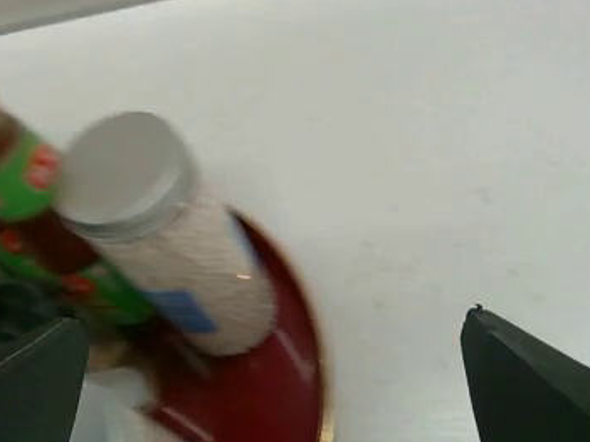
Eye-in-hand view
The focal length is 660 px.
Measure the spot at pixel [256, 160] to the spot at pixel [439, 217], straight line.
1: 7.1cm
2: 3.8cm
3: 2.0cm
4: 13.4cm
4: 13.4cm
closest to cam between the spot at pixel [377, 247] and the spot at pixel [315, 4]?
1: the spot at pixel [315, 4]
2: the spot at pixel [377, 247]
2: the spot at pixel [377, 247]
What's the spatial distance between the spot at pixel [377, 247] and the spot at pixel [52, 9]?
1: 42.3cm
2: 19.3cm
3: 28.6cm
1: 42.3cm
Which has the larger depth value, the spot at pixel [52, 9] or the spot at pixel [256, 160]?
1: the spot at pixel [52, 9]
2: the spot at pixel [256, 160]
1: the spot at pixel [52, 9]
Please determine how far apart the spot at pixel [315, 4] and the spot at pixel [380, 215] are.
1: 20.9cm
2: 43.2cm
1: 20.9cm
For this image, determine the depth of the spot at pixel [439, 217].
1: 282.9cm
2: 76.5cm
3: 147.1cm
4: 39.8cm
4: 39.8cm
Estimate depth: the spot at pixel [380, 215].
1: 25.1cm
2: 40.9cm
2: 40.9cm
From this vantage point, how far off is the spot at pixel [219, 360]?
1: 25.5cm
2: 56.6cm
3: 84.4cm
4: 38.0cm
4: 38.0cm
